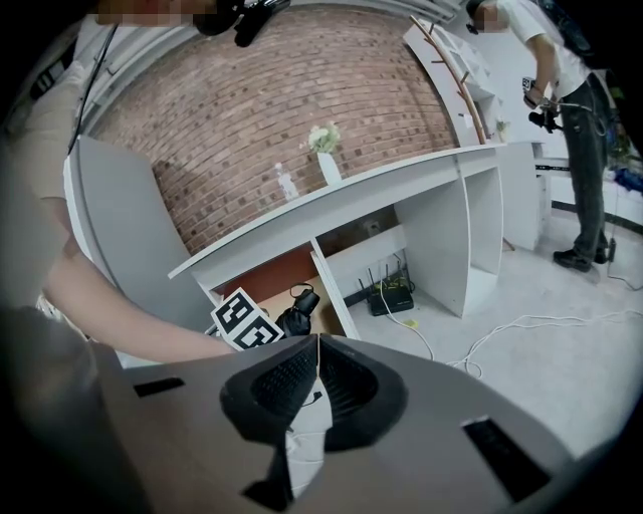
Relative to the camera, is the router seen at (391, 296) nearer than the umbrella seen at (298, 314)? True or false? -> false
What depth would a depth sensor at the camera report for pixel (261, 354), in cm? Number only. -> 7.2
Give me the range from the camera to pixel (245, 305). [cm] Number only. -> 20.4
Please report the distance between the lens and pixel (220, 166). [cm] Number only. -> 67.7
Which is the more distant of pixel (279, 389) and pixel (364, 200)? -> pixel (364, 200)
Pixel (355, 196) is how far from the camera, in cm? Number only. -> 31.4
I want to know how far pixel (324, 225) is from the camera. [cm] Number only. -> 33.4
